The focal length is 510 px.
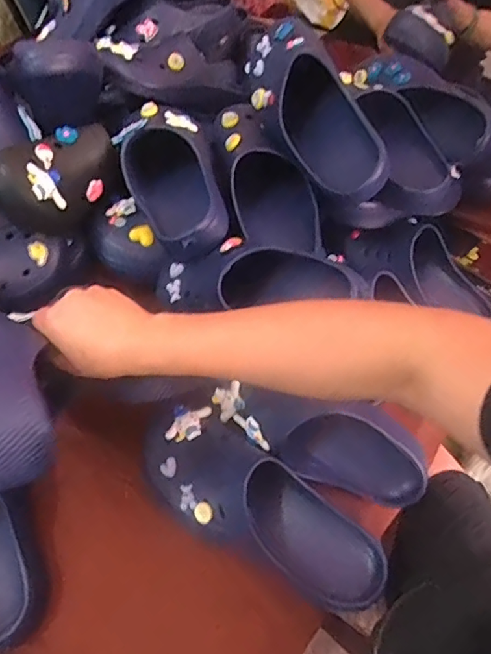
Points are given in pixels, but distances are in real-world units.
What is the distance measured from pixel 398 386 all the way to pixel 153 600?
384 millimetres

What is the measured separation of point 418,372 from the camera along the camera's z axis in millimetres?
353

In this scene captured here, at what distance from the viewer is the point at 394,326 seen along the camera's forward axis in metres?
0.359

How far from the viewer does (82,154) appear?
0.639 metres

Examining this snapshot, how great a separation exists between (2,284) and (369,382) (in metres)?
0.477

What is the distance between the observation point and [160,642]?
0.539 metres

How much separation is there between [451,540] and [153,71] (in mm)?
777

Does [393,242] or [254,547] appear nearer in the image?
[254,547]

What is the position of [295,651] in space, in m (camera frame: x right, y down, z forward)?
(0.053, 0.340, 0.531)

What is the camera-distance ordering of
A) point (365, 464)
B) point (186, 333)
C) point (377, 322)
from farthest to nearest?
point (365, 464)
point (186, 333)
point (377, 322)

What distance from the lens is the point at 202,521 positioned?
1.725 ft

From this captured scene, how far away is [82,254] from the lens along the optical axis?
72.2 cm

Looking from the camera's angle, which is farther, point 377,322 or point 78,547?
point 78,547

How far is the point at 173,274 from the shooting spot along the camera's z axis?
0.621 metres

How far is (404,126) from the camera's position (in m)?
0.667

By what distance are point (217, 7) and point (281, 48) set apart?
1.163 feet

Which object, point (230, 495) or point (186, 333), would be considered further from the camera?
point (230, 495)

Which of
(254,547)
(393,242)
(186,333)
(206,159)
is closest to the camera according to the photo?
(186,333)

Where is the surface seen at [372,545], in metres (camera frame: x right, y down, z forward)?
(0.132, 0.227, 0.526)

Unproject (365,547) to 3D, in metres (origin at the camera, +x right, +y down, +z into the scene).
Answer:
(0.124, 0.230, 0.527)

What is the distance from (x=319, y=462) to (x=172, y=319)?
10.72 inches

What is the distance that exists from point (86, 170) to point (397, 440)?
0.497m

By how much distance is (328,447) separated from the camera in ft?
1.897
